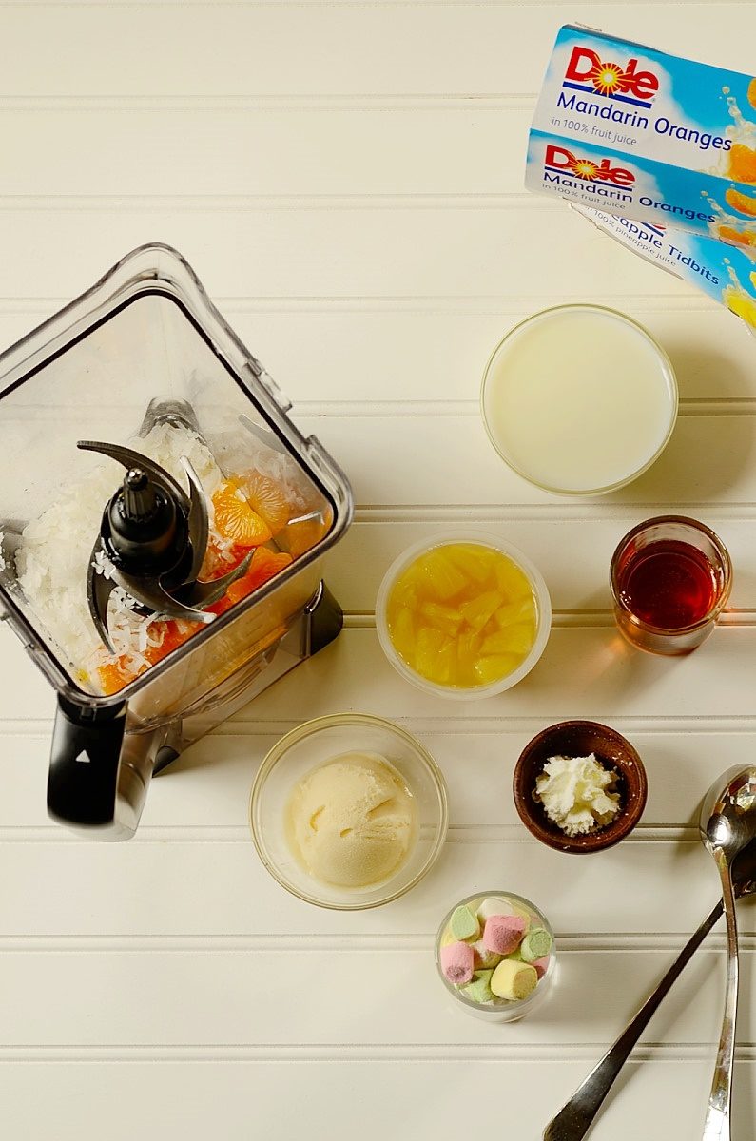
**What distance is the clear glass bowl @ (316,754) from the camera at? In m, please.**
0.792 meters

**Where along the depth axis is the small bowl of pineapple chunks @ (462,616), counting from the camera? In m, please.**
0.782 meters

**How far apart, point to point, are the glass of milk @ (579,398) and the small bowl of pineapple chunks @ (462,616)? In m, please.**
0.124 meters

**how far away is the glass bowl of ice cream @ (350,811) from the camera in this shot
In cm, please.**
76.7 centimeters

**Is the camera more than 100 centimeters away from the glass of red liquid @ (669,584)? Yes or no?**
no

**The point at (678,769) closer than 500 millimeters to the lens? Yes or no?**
no

